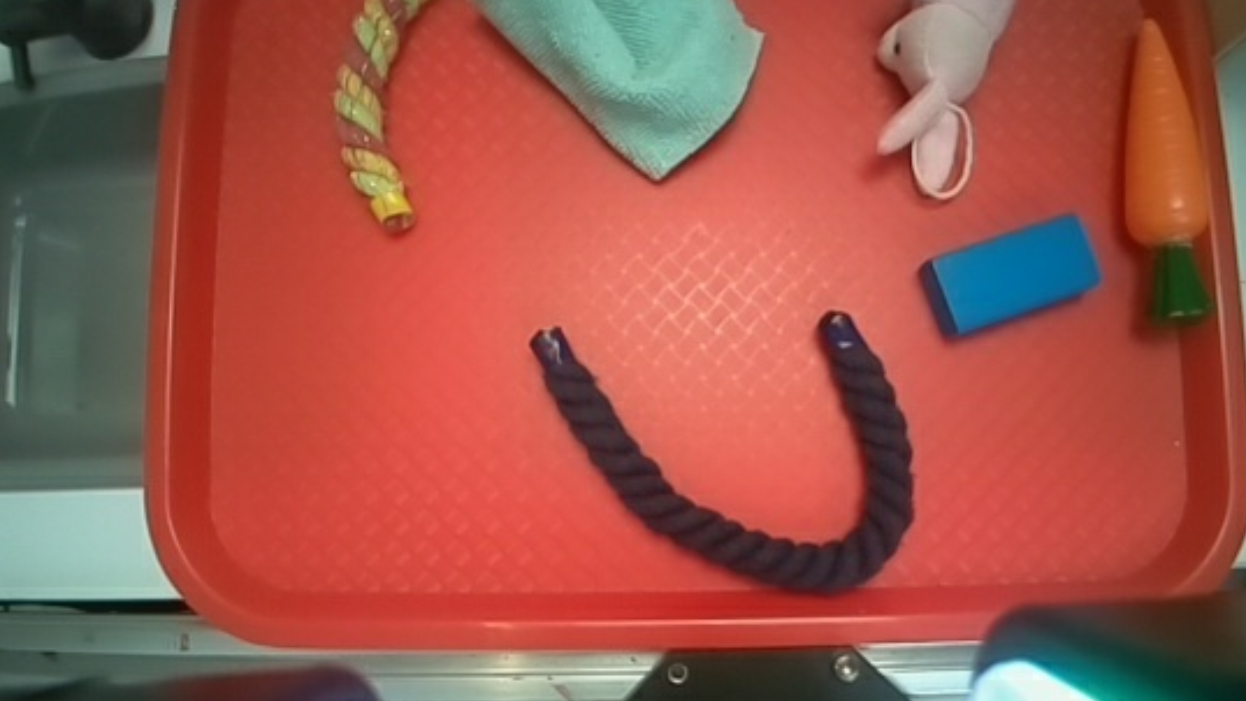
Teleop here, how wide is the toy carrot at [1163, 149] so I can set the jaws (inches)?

1 inch

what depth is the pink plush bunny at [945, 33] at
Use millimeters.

272 millimeters

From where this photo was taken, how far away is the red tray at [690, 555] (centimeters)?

28 centimeters

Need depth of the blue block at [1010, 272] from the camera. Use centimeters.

28 centimeters

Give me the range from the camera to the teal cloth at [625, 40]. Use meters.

0.28 meters

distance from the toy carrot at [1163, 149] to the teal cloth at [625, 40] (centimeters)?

21 centimeters

